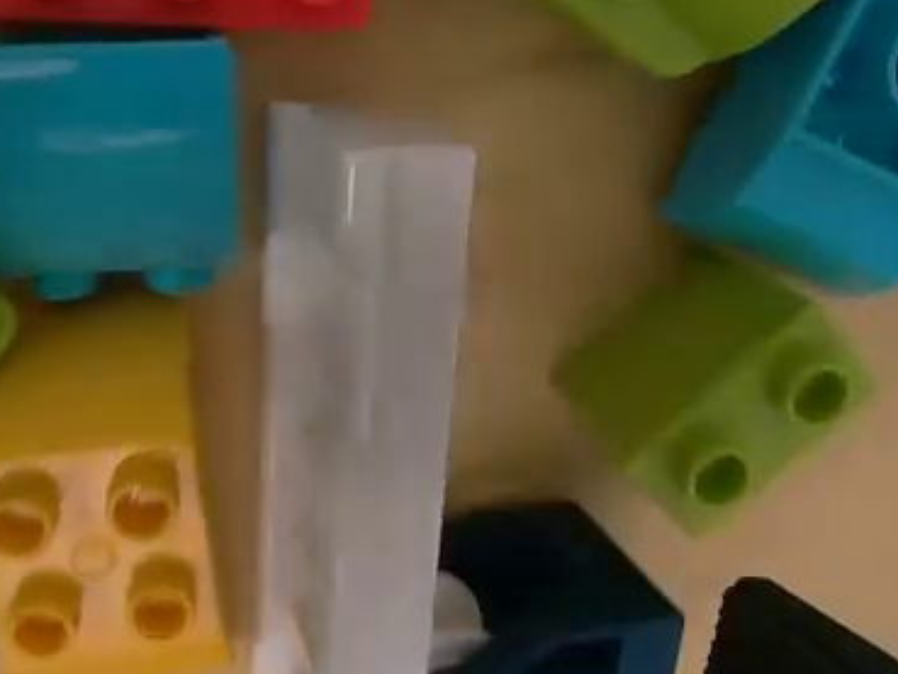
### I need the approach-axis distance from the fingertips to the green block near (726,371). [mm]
37 millimetres

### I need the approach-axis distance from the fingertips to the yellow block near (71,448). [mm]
29 millimetres

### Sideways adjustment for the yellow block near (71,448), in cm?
left 3.1 centimetres

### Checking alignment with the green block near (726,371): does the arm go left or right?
right

